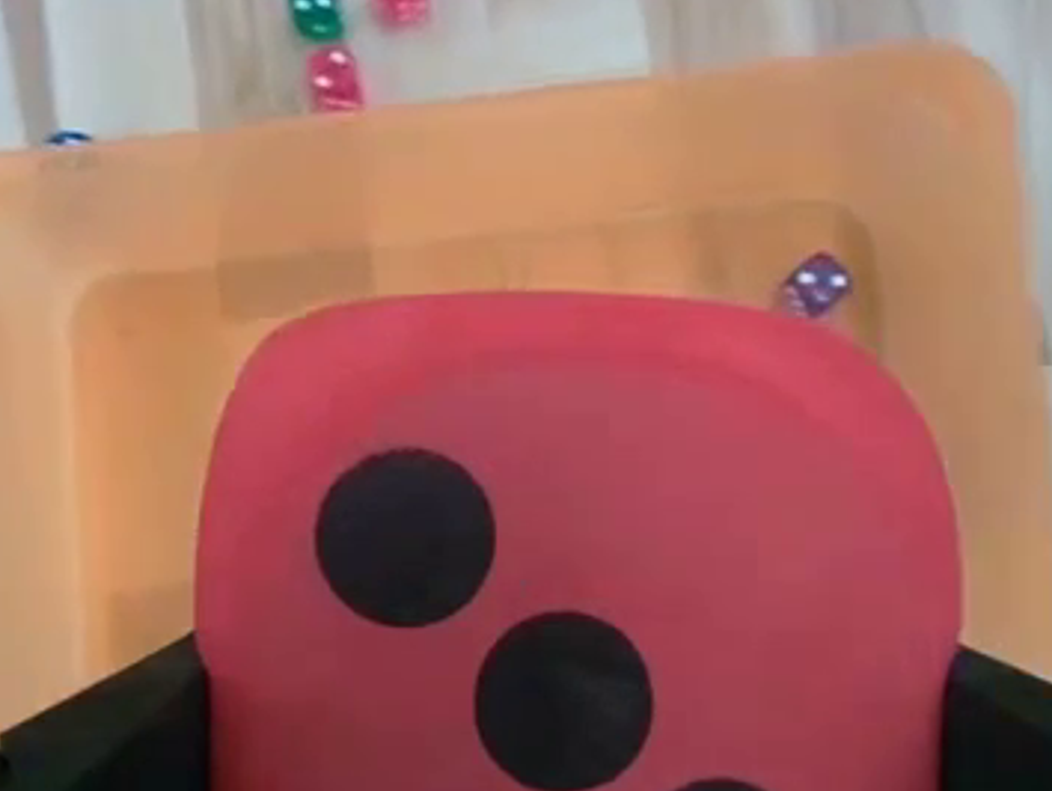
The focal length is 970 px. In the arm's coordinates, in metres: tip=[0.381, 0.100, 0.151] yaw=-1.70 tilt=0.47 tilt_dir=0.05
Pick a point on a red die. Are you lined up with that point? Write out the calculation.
Red die: at (578, 661)
Spot straight below the gripper: (568, 667)
Error right in the image ≈ 0.001 m
Error up in the image ≈ 0.001 m
Image right, in the arm's axes = (cos(yaw), sin(yaw)) = (cos(-1.70), sin(-1.70)) = (-0.129, -0.992)
Image up, in the arm's axes = (-sin(yaw), cos(yaw)) = (0.992, -0.129)
Move = error right · image right + error up · image up = 0.001 · (-0.129, -0.992) + 0.001 · (0.992, -0.129) = (0.001, -0.001) m
New position = tip + move = (0.381, 0.100) + (0.001, -0.001) = (0.382, 0.099) m
Distance to move = √(0.001² + (-0.001)²) = 0.001 m
Lined up (within 0.02 m)? 0.001 < 0.02, so yes
